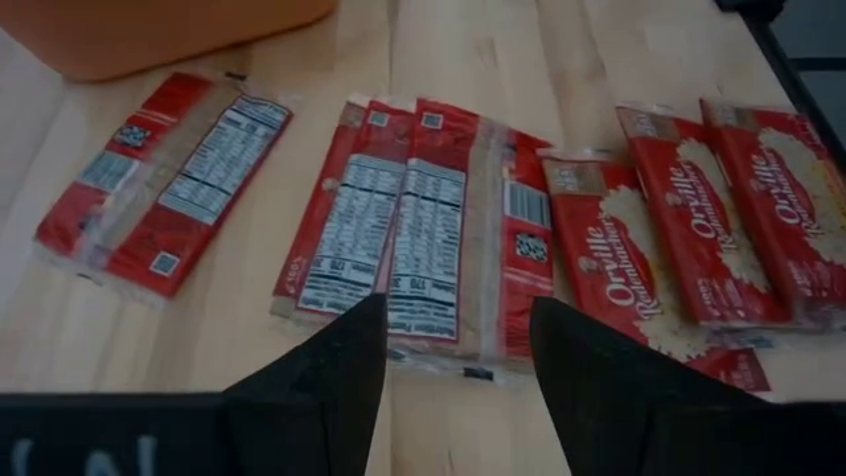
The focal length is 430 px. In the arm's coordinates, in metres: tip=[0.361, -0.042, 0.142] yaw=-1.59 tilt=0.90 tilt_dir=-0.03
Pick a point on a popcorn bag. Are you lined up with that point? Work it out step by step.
Popcorn bag: pixel (134, 220)
Where the gripper would land if it went straight down: (440, 418)
Offset right in the image ≈ -0.196 m
Offset up in the image ≈ 0.114 m
Image right, in the arm's axes = (cos(yaw), sin(yaw)) = (cos(-1.59), sin(-1.59)) = (-0.019, -1.000)
Image up, in the arm's axes = (-sin(yaw), cos(yaw)) = (1.000, -0.019)
Move = offset right * image right + offset up * image up = -0.196 * (-0.019, -1.000) + 0.114 * (1.000, -0.019) = (0.118, 0.194) m
Target = tip + move = (0.361, -0.042) + (0.118, 0.194) = (0.479, 0.152) m
Distance to move = sqrt(0.118^2 + 0.194^2) = 0.227 m
Lined up (within 0.02 m)? 0.227 >= 0.02, so no
